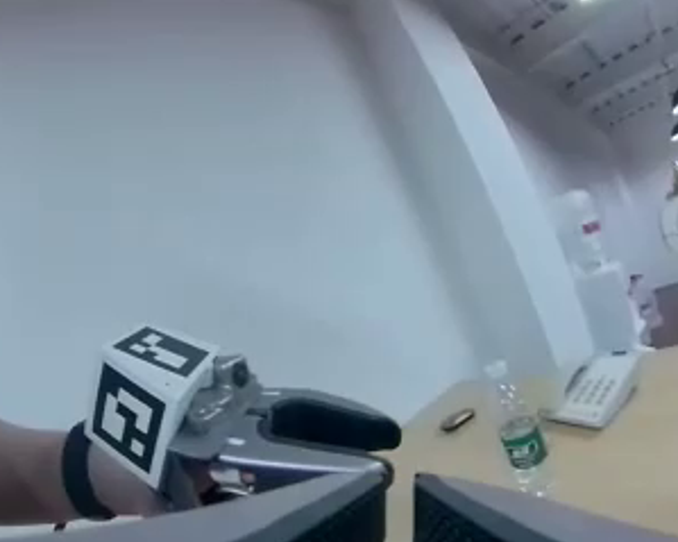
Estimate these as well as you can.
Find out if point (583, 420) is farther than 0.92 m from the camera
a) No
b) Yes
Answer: a)
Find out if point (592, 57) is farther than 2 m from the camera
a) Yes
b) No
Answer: a)
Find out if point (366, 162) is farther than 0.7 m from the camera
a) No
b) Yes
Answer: b)
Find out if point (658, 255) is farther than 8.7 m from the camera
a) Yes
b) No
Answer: b)
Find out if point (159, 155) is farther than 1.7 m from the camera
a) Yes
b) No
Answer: b)
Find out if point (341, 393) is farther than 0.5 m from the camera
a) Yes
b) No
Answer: a)
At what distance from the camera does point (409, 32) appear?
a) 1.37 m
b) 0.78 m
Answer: a)
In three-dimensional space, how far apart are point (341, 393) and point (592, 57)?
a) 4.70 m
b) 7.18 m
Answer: a)
